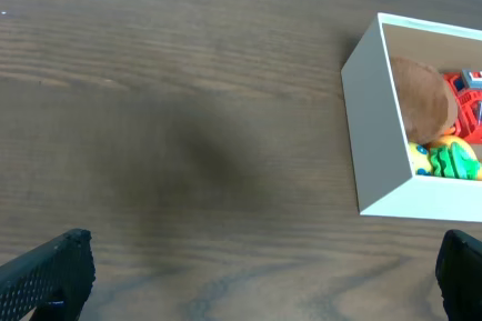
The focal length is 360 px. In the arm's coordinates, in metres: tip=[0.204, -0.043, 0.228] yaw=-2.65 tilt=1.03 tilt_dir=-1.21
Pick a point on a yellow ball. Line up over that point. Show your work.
Yellow ball: pixel (427, 167)
Going straight down, the gripper lands at: (195, 312)
Gap right in the picture: about 0.214 m
Gap up in the picture: about 0.131 m
Picture right, in the arm's axes = (cos(yaw), sin(yaw)) = (cos(-2.65), sin(-2.65)) = (-0.882, -0.472)
Picture up, in the arm's axes = (-sin(yaw), cos(yaw)) = (0.472, -0.882)
Move = gap right * picture right + gap up * picture up = 0.214 * (-0.882, -0.472) + 0.131 * (0.472, -0.882) = (-0.127, -0.217) m
Goal = tip + move = (0.204, -0.043) + (-0.127, -0.217) = (0.077, -0.260) m
Distance to move = sqrt((-0.127)^2 + (-0.217)^2) = 0.251 m
Lined up before moving (within 0.02 m)? 0.251 >= 0.02, so no
